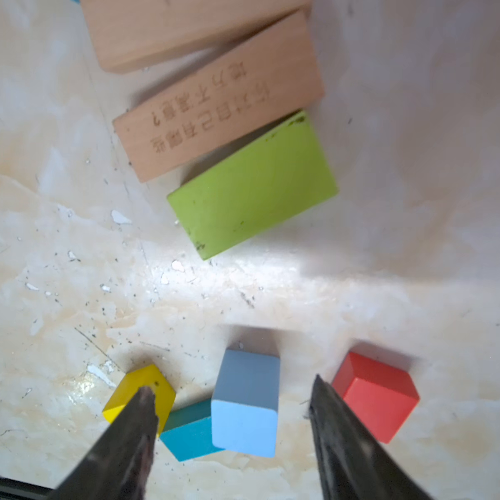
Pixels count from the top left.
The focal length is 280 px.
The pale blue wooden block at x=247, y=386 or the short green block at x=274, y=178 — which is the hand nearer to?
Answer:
The pale blue wooden block.
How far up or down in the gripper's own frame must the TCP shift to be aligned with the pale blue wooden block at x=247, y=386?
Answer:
26 mm down.
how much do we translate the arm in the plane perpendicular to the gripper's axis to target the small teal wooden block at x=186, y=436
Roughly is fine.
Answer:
30 mm to the left, then 80 mm down.
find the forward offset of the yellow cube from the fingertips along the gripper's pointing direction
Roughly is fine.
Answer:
48 mm.
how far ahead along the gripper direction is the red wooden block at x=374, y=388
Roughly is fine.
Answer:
23 mm.
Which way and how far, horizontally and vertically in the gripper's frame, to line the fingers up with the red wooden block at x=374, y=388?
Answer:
62 mm to the right, then 22 mm down.
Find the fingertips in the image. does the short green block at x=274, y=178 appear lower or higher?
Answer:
Higher.
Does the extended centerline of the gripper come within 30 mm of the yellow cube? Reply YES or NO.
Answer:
NO.
